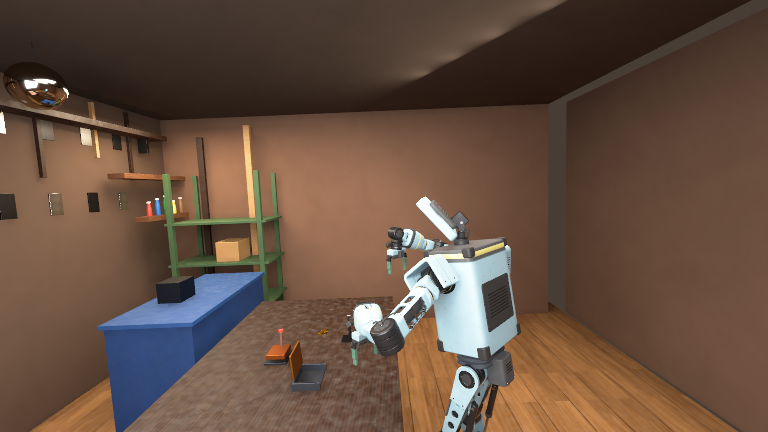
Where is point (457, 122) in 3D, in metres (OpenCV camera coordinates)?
(0.884, -1.125, 3.901)

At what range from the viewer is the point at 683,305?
2.47 meters

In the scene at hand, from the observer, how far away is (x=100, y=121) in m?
2.85

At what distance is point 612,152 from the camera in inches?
124.68

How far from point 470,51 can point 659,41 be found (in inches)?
50.70

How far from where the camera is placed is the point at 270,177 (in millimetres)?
3954

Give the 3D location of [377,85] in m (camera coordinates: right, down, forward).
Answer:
(-0.058, -1.174, 2.918)

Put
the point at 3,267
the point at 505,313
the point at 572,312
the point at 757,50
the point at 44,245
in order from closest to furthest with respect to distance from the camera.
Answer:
the point at 505,313, the point at 757,50, the point at 3,267, the point at 44,245, the point at 572,312

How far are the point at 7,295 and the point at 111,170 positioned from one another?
1.35m

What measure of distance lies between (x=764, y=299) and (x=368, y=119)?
355.5cm

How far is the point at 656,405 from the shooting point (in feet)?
7.75

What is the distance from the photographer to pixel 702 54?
7.378ft

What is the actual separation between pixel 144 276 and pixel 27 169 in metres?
1.51

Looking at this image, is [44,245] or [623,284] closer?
[44,245]

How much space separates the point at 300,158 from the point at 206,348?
91.60 inches

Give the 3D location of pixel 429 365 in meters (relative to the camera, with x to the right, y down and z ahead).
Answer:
(0.423, 1.389, 3.014)

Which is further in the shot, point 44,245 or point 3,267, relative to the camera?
point 44,245

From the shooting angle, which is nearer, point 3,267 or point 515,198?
point 3,267

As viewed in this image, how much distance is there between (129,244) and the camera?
335.8 cm

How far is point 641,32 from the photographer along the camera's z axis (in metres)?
2.07

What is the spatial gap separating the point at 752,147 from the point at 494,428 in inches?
94.21

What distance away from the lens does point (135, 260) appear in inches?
135.00

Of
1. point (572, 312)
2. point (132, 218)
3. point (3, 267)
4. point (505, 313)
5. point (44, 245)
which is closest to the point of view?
point (505, 313)
